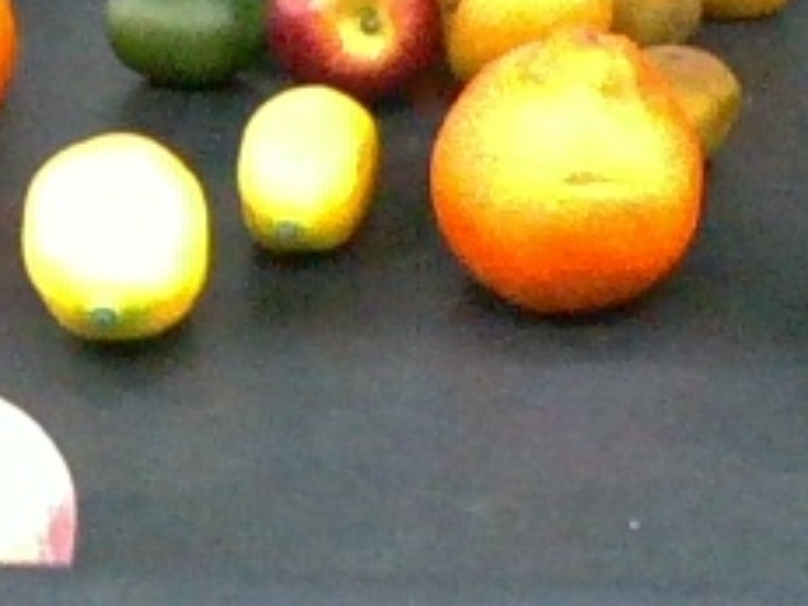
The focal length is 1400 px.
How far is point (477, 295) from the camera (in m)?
0.523
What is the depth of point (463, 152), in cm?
49.9
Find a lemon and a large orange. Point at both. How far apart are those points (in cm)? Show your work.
Lemon: pixel (117, 229), depth ≈ 47.6 cm
Large orange: pixel (571, 166), depth ≈ 47.9 cm
Difference across the image ≈ 15.7 cm
Depth difference = 47.9 - 47.6 = 0.3 cm
Distance = √(difference across the image² + depth difference²) = √(15.7² + 0.3²) = 15.7 cm
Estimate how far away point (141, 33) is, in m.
0.663
